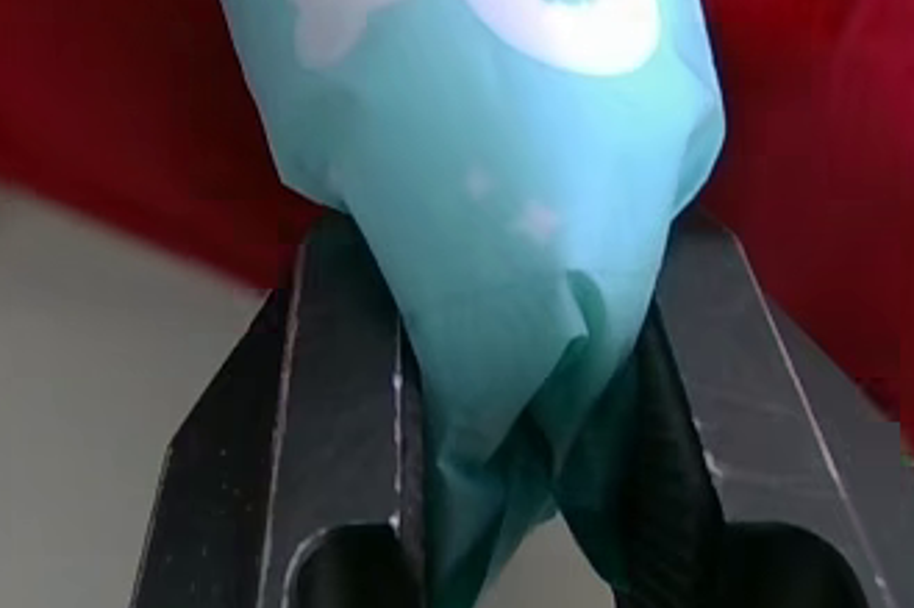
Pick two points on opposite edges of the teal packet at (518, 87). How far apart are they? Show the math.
Real span ≈ 3.2 cm
Endpoints: (276, 163), (708, 28)
Span in the image = √((708 - 276)² + (163 - 28)²) = 453 px
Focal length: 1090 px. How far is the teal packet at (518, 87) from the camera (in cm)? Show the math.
Distance = focal length · real span / span in the image = 1090 · 3.2 / 453 = 7.7 cm
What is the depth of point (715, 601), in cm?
6.0
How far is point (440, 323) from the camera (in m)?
0.066
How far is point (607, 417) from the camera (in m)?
0.068
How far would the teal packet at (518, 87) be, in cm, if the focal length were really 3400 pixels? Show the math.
Distance = focal length · real span / span in the image = 3400 · 3.2 / 453 = 24.0 cm
